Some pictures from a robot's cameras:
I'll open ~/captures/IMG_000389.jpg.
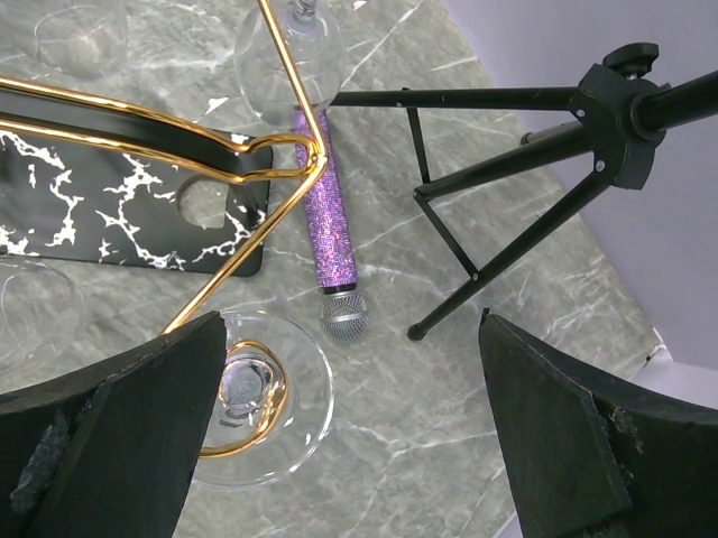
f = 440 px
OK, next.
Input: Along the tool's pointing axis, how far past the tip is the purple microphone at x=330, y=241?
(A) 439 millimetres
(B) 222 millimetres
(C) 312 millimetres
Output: B
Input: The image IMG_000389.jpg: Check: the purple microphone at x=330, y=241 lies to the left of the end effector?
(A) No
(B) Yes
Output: B
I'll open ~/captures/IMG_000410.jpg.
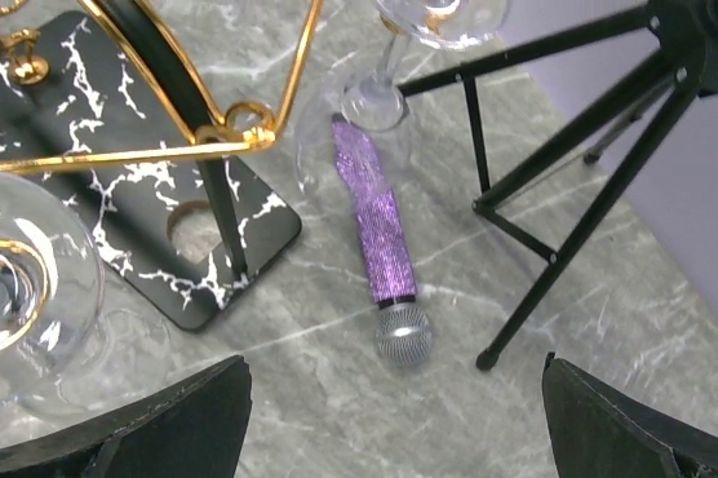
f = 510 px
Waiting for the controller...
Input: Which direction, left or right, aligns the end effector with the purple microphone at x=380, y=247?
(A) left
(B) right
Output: A
